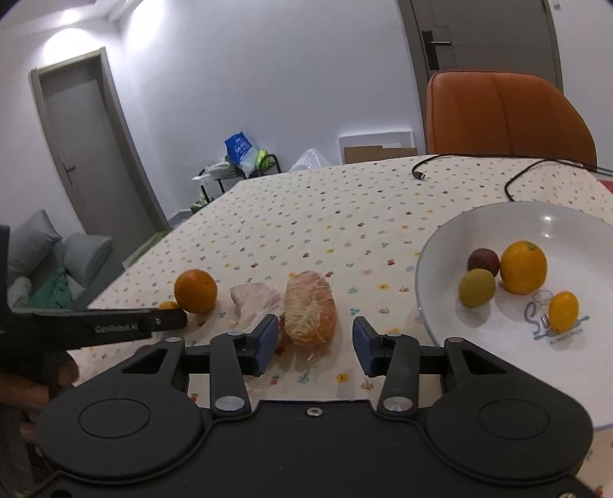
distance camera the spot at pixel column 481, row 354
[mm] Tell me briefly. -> Maybe 75 mm.
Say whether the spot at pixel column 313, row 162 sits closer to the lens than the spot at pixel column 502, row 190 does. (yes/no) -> no
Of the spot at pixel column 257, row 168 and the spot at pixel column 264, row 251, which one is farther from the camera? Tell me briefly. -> The spot at pixel column 257, row 168, I'd say.
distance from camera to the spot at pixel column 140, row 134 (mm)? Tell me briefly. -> It's roughly 2206 mm from the lens.
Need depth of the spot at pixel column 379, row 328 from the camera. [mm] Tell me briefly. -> I'd say 197 mm.
